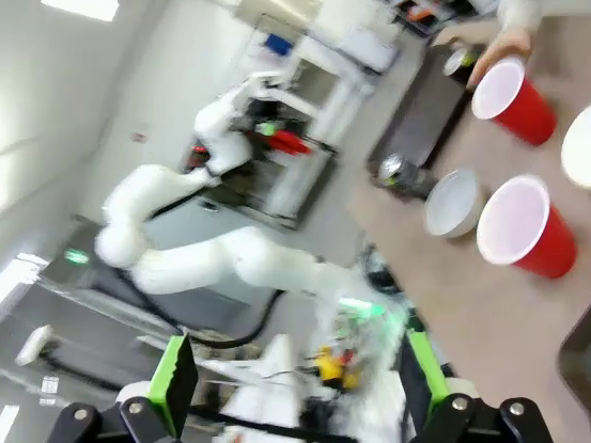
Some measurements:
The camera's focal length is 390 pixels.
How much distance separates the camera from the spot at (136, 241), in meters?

It's about 0.88 meters away.

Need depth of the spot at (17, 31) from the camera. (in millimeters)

It's about 1628 millimeters away.

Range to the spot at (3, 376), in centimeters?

I'd estimate 211 centimeters.

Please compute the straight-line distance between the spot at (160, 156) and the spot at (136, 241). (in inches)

Around 141 inches, point to point.

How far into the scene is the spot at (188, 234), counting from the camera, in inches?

Around 178 inches.

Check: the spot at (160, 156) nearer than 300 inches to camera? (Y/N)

Y

